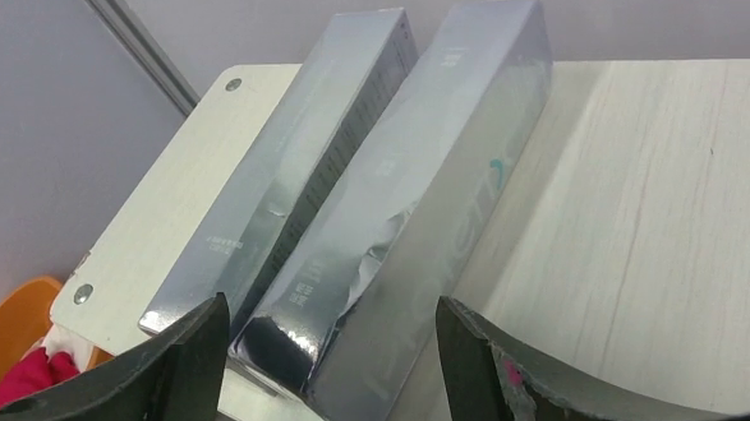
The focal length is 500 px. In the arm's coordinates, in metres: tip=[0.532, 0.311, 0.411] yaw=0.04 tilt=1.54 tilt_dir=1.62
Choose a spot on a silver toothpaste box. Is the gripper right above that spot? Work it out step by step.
Silver toothpaste box: at (336, 334)
Spot straight below the gripper: (332, 309)
Gap right in the picture ≈ 0.003 m
Gap up in the picture ≈ -0.010 m
Picture right, in the arm's axes = (cos(yaw), sin(yaw)) = (cos(0.04), sin(0.04)) = (0.999, 0.040)
Picture up, in the arm's axes = (-sin(yaw), cos(yaw)) = (-0.040, 0.999)
Move = gap right × picture right + gap up × picture up = 0.003 × (0.999, 0.040) + (-0.010) × (-0.040, 0.999) = (0.003, -0.010) m
Target = tip + move = (0.532, 0.311) + (0.003, -0.010) = (0.535, 0.301) m
Distance to move = √(0.003² + (-0.010)²) = 0.010 m
Lined up (within 0.02 m)? 0.010 < 0.02, so yes
